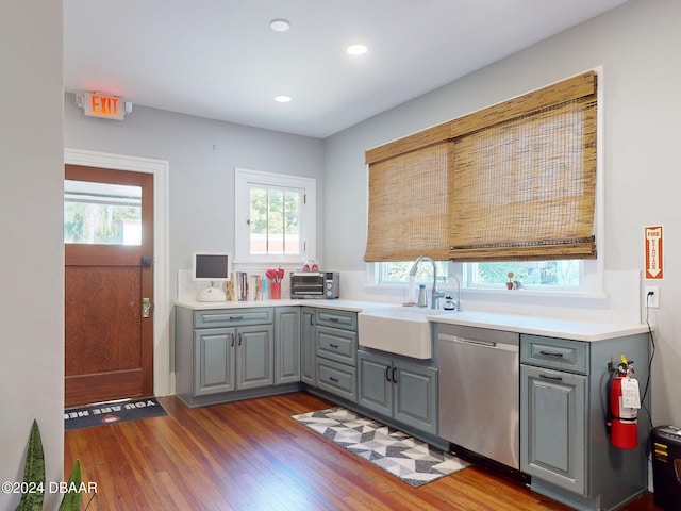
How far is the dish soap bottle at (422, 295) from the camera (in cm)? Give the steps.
Edges: (423, 283), (422, 307)
Real span ≈ 19.0 cm
Span in pixels = √((423 - 422)² + (307 - 283)²) = 24 px
Focal length ≈ 460 px
Depth = focal length · real span / span in pixels = 460 · 19.0 / 24 = 364.2 cm
